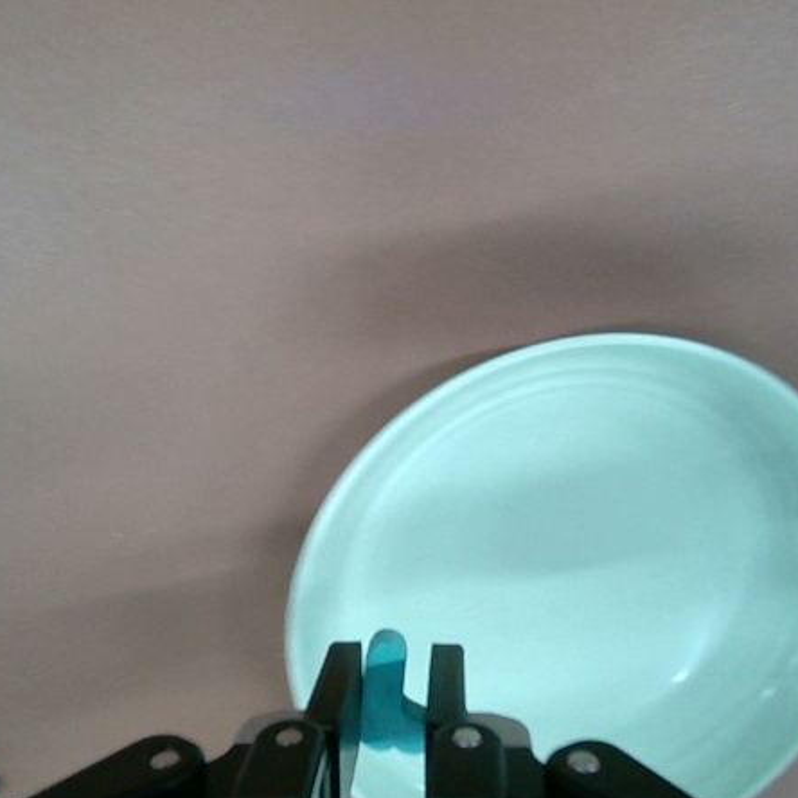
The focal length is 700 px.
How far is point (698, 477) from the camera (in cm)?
24.2
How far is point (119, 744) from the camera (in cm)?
25.0
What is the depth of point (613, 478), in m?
0.24
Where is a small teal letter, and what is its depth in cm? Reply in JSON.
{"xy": [383, 682], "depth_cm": 14.8}
